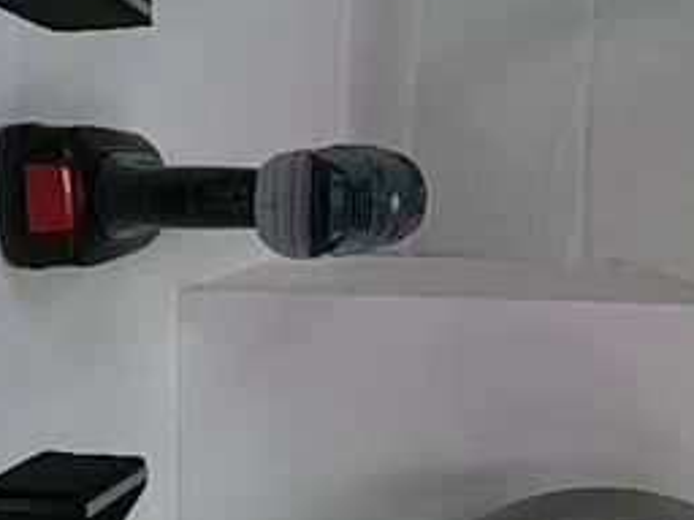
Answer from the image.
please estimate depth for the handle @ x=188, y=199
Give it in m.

0.264

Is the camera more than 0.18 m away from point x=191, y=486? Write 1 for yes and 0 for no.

1

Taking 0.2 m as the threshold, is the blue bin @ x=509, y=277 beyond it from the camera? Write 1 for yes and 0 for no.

not in the image

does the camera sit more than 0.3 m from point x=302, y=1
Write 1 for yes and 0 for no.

1

